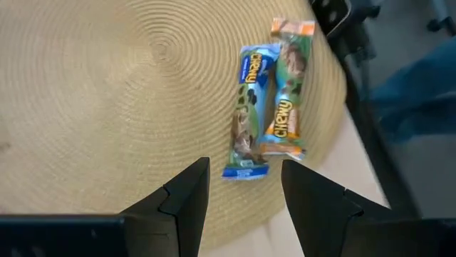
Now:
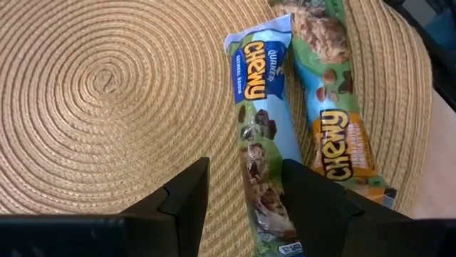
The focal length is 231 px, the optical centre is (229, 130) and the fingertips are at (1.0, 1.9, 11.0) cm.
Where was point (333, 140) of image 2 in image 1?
[282, 115]
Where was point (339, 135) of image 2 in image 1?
[286, 113]
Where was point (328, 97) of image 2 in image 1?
[286, 93]
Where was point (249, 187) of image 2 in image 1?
[235, 126]
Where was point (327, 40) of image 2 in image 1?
[295, 65]
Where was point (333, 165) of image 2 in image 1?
[278, 128]
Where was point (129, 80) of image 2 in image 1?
[175, 54]
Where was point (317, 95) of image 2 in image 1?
[281, 91]
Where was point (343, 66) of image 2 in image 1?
[298, 80]
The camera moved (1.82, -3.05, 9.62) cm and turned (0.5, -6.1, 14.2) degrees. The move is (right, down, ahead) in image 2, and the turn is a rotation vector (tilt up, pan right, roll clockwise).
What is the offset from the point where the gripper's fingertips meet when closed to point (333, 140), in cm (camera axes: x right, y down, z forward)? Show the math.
Match in image 1: (282, 115)
Lens distortion: small
Corrected for the turn = (282, 115) rotated by (-0.5, 6.1, -14.2) degrees = (303, 101)
Shift in y = 101 - 140 = -39 px
Pixels from centre = 101 - 130 = -29 px
Depth = (focal length * move down - pixels from centre * move ahead) / shift = (231 * (-3.05) - (-29) * 9.62) / (-39) = (-704.55 - (-278.98)) / (-39) = -425.57 / (-39) = 10.9 cm
Right of the camera = (x - centre x) * depth / focal length = (333 - 229) * 10.9 / 231 = 4.9 cm
Down from the camera = (y - centre y) * depth / focal length = (140 - 130) * 10.9 / 231 = 0.5 cm
From the fingertips = (right, down, depth) - fingertips = (4.9, 0.5, 10.9) - (1.0, 1.9, 11.0) = (3.9, -1.4, -0.1) cm
Between the fingers? maybe
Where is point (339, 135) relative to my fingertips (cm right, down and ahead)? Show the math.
Match in image 1: (286, 113)
Lens distortion: small
Corrected for the turn = (286, 113) rotated by (-0.5, 6.1, -14.2) degrees = (307, 98)
Shift in y = 98 - 135 = -37 px
Pixels from centre = 98 - 130 = -32 px
Depth = (focal length * move down - pixels from centre * move ahead) / shift = (231 * (-3.05) - (-32) * 9.62) / (-37) = (-704.55 - (-307.84)) / (-37) = -396.71 / (-37) = 10.7 cm
Right of the camera = (x - centre x) * depth / focal length = (339 - 229) * 10.7 / 231 = 5.1 cm
Down from the camera = (y - centre y) * depth / focal length = (135 - 130) * 10.7 / 231 = 0.2 cm
From the fingertips = (right, down, depth) - fingertips = (5.1, 0.2, 10.7) - (1.0, 1.9, 11.0) = (4.1, -1.7, -0.3) cm
Between the fingers? maybe
